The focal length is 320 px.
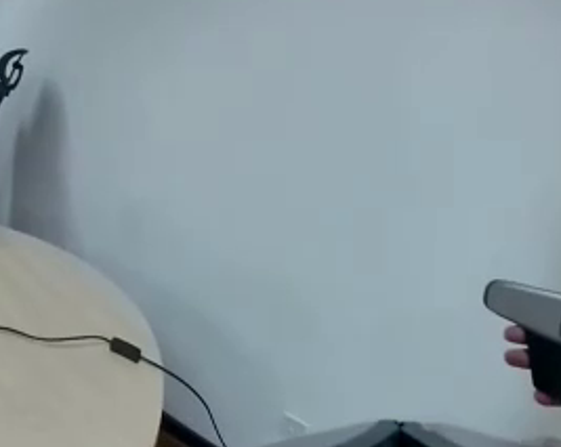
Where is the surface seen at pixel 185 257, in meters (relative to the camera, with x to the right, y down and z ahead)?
(-0.314, 0.105, 1.088)

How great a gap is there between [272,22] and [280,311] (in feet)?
2.916

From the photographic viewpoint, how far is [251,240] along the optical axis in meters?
0.981

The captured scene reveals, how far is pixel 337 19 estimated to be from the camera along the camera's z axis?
872 millimetres

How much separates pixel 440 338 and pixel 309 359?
398 mm

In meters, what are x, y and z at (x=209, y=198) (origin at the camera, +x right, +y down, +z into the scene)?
(-0.223, -0.080, 1.043)

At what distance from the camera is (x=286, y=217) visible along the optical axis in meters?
0.931

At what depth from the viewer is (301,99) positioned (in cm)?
91.3

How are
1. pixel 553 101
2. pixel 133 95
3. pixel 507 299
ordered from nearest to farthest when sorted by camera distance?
pixel 507 299 → pixel 553 101 → pixel 133 95

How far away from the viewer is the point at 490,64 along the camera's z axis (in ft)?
2.262

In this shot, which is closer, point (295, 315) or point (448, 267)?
point (448, 267)

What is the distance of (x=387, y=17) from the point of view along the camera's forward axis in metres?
0.809

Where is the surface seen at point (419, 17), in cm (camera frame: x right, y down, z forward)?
(34.2, -59.5, 77.1)

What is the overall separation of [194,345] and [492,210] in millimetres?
1043

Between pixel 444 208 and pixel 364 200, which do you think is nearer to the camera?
pixel 444 208

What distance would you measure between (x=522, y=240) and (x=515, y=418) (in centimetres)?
55.5

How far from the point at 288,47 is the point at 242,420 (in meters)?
1.228

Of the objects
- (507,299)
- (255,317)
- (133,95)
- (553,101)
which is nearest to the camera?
(507,299)

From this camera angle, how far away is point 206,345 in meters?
1.070

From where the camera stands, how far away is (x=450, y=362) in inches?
28.80

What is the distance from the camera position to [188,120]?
107.9 centimetres

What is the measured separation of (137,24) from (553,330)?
1.551m

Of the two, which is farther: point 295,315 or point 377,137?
point 295,315
